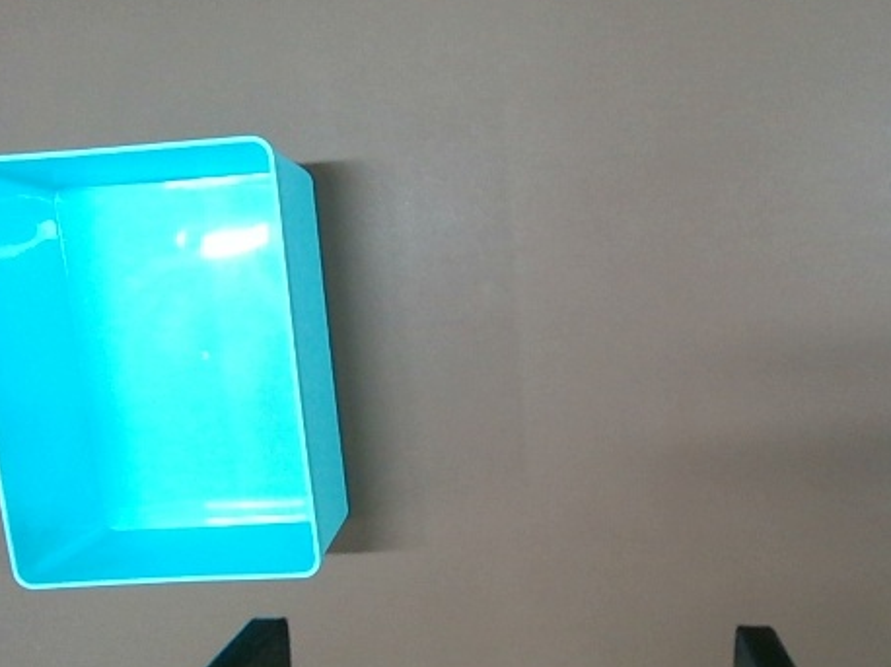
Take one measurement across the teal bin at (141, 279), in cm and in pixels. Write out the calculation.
True span ≈ 32.4 cm
Edges: (122, 147), (171, 580)
Span in pixels = √((171 − 122)² + (580 − 147)²) = 436 px
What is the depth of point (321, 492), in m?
0.589
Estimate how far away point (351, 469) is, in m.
0.653
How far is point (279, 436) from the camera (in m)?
0.652
